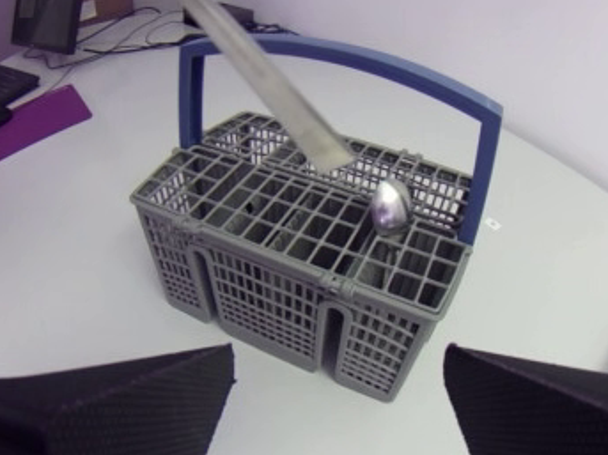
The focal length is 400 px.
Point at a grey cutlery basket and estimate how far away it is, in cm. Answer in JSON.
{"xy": [272, 255], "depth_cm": 21.8}
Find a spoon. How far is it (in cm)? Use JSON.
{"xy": [392, 206], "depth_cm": 23.3}
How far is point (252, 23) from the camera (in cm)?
96.7
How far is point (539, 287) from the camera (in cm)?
38.9
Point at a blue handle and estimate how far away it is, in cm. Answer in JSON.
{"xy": [364, 62], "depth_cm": 19.5}
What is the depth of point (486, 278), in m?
0.390
